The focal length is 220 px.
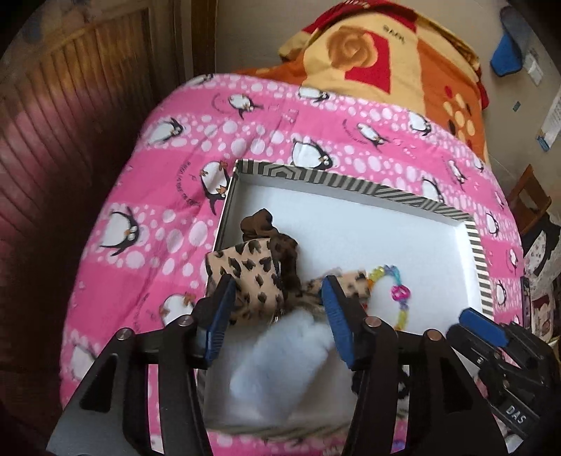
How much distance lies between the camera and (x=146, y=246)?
0.550 feet

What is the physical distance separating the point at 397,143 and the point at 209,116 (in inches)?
10.74

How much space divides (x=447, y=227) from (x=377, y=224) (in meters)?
0.138

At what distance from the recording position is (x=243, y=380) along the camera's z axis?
0.378 ft

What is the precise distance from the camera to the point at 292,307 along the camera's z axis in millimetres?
150

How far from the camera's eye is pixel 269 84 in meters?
0.293

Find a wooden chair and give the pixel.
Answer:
(529, 200)

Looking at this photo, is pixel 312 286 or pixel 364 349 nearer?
pixel 364 349

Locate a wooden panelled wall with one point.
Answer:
(70,105)

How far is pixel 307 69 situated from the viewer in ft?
1.141

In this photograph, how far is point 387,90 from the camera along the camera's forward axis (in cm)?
29.1

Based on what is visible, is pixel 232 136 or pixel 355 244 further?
pixel 232 136

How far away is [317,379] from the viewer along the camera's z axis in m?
0.145

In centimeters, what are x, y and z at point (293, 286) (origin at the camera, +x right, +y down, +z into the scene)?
(1.2, 4.3, 15.9)

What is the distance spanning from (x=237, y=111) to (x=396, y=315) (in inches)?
12.08

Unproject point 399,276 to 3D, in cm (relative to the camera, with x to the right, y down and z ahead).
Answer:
(12.8, 4.9, 19.8)

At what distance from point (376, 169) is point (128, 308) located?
0.313 m

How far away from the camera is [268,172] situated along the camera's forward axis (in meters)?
0.203

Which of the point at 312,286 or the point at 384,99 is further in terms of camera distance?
the point at 384,99
